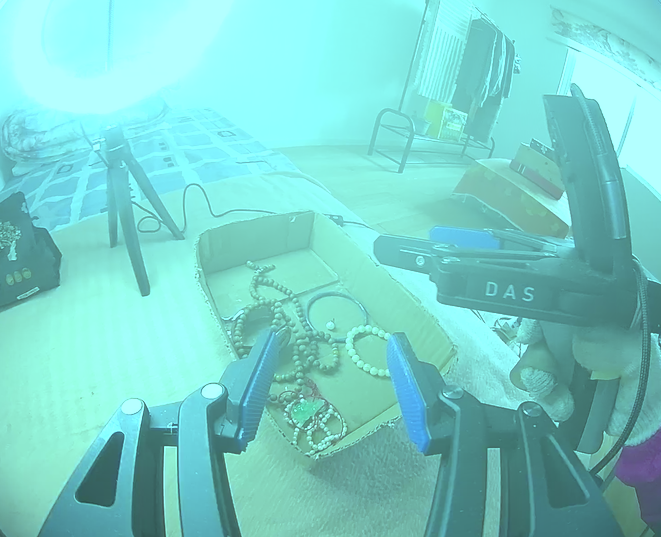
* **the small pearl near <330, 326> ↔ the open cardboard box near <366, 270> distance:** 7.5 cm
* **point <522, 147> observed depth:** 135.7 cm
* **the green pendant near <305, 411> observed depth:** 21.3 cm
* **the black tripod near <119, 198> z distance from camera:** 24.6 cm
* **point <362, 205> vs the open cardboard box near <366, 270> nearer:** the open cardboard box near <366, 270>
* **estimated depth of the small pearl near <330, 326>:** 29.7 cm
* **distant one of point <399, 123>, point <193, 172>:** point <399, 123>
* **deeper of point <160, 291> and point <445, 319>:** point <445, 319>
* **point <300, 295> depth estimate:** 32.7 cm
